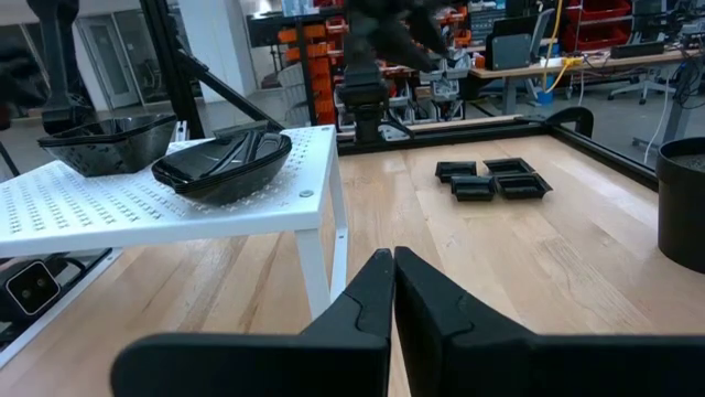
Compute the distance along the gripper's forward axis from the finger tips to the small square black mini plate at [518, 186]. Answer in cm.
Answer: Roughly 37.4 centimeters
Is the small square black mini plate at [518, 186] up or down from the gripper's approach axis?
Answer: Down
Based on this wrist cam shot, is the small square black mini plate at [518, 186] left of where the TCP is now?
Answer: No
